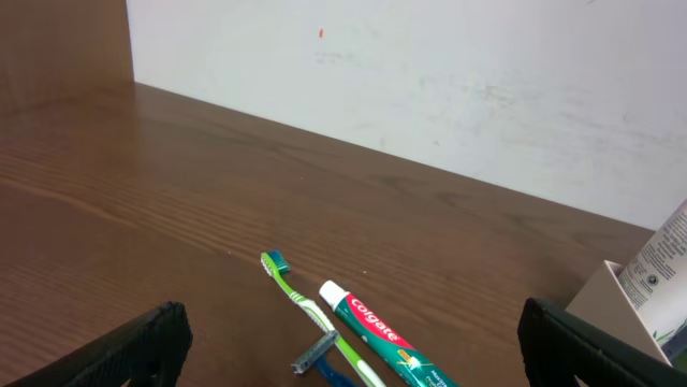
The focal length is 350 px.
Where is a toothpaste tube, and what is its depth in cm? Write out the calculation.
Location: (423, 371)
Edges: (376, 352), (393, 331)
Size in pixels = √((393 - 376)² + (352 - 331)²) = 27 px
Actual size ≈ 2.1 cm
Distance from the camera = focal length × actual size / size in pixels = 350 × 2.1 / 27 = 27.2 cm
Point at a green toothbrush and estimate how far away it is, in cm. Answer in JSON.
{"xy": [273, 261], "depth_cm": 32.9}
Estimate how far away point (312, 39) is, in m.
0.56
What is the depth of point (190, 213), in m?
0.38
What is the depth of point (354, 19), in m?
0.54
